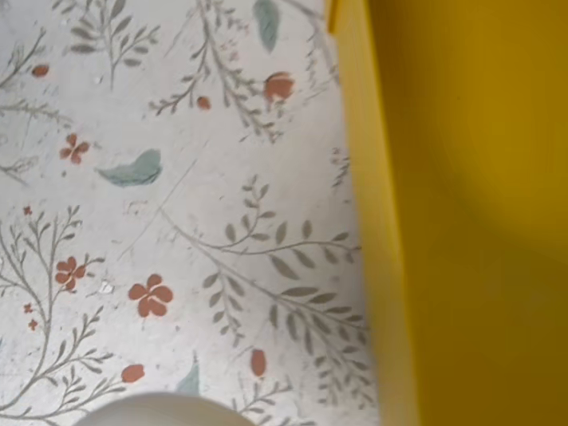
<question>How far from the camera would you say pixel x=108, y=284 is?</question>
<answer>Around 20.2 cm.</answer>
<question>How far from the camera would you say pixel x=310, y=132 is?</question>
<answer>Around 21.5 cm.</answer>
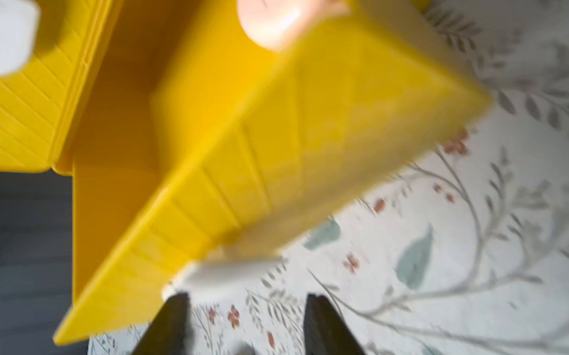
<question>How far from the camera would you say the white tab handle near x=226, y=273 is?</question>
<answer>Around 12.3 cm.</answer>
<question>How far from the camera would you say pixel x=111, y=279 is?</question>
<answer>Around 10.3 cm.</answer>
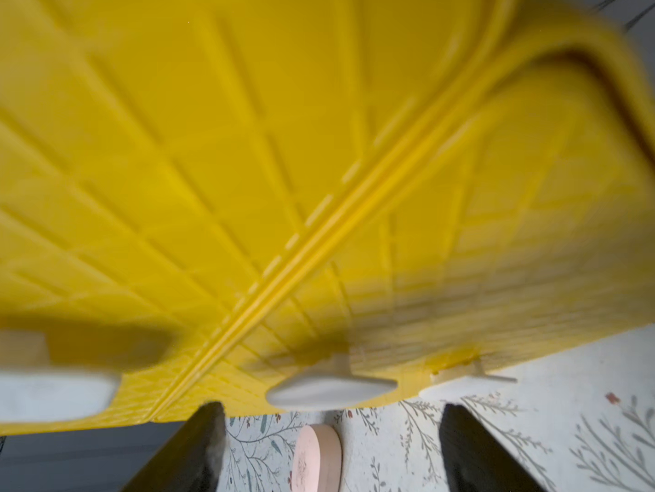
<question>How far from the camera would you say the pink earphone near x=318, y=466 is?</question>
<answer>Around 23.8 cm.</answer>
<question>How far from the camera would you say pixel x=455, y=407 is?</question>
<answer>Around 8.7 cm.</answer>
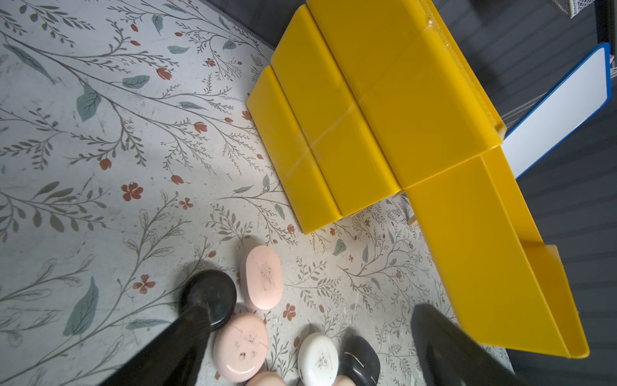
<question>How far from the camera would you say the black case near x=214, y=293 is?</question>
<answer>Around 19.0 cm.</answer>
<question>How far from the camera would you say pixel x=225, y=185 is?</question>
<answer>Around 25.9 cm.</answer>
